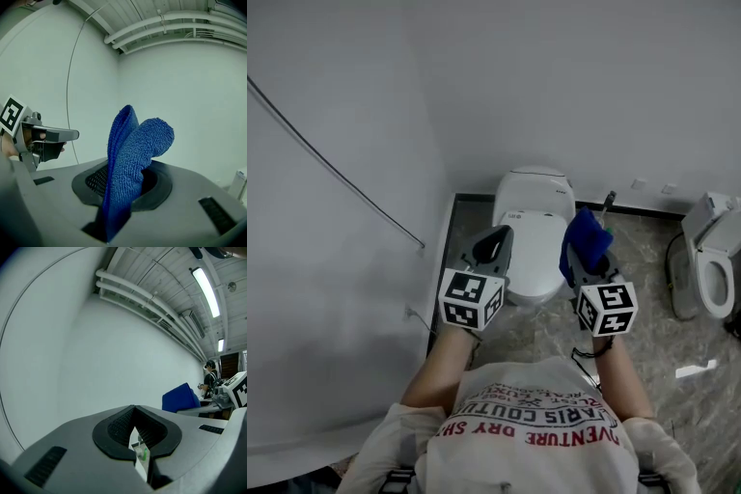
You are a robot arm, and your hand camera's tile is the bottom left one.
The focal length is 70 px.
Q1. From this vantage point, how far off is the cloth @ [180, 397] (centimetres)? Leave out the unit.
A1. 16.0

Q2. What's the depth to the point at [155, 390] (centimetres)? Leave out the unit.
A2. 130.8

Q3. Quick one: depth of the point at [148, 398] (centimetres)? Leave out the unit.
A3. 121.8

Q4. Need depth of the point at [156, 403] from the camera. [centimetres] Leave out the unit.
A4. 126.9

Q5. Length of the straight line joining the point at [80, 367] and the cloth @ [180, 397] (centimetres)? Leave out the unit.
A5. 103.7

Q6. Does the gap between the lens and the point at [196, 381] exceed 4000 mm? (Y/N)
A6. N

